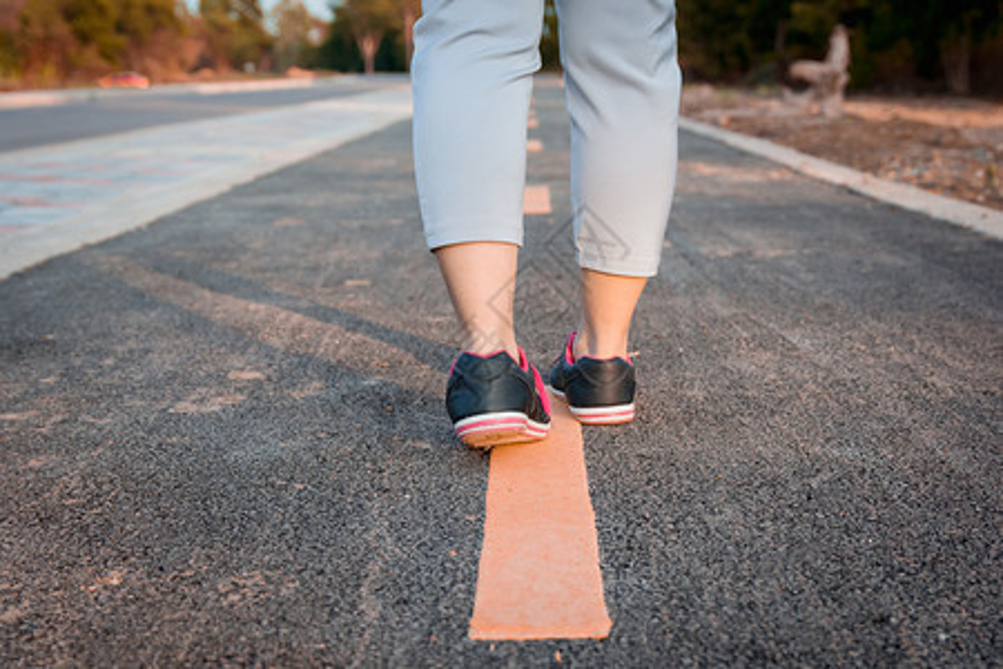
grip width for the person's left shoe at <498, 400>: 3.6 in.
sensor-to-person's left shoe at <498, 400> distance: 44.4 in.
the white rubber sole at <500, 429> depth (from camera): 44.4 in.
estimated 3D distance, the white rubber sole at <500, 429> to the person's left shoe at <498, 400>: 1.0 in.
